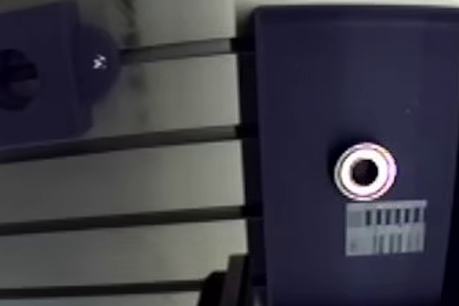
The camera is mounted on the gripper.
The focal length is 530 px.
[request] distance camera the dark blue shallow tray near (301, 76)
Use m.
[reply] 0.284 meters or so.
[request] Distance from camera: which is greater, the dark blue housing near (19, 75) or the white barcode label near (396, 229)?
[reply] Farther: the white barcode label
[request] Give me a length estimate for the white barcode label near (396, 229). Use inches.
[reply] Around 2.0 inches long.
